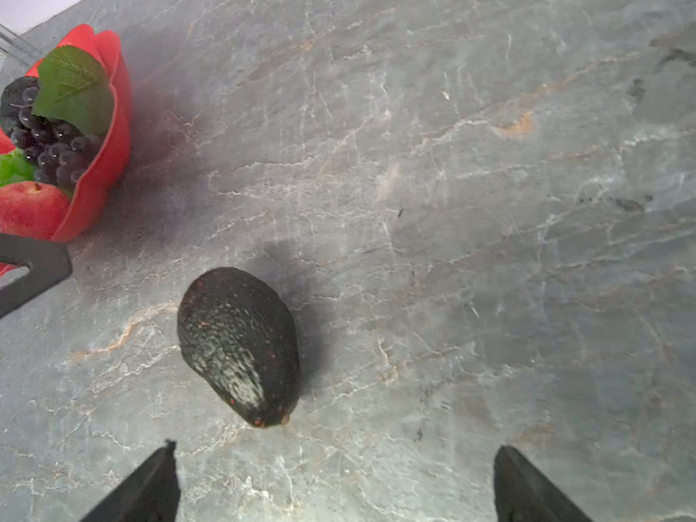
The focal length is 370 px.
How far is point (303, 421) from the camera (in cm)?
21.2
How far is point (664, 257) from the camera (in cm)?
15.8
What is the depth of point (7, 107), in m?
0.362
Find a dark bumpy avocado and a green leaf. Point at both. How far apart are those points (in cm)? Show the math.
Dark bumpy avocado: at (236, 331), depth ≈ 18.5 cm
Green leaf: at (73, 99), depth ≈ 34.6 cm
Offset in the image plane ≈ 26.6 cm
Depth offset = 34.6 - 18.5 = 16.1 cm
Total distance = √(offset in the image plane² + depth offset²) = √(26.6² + 16.1²) = 31.1 cm
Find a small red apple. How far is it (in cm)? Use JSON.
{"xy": [26, 207], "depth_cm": 28.7}
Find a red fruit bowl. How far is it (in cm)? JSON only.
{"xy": [106, 169], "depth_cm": 31.5}
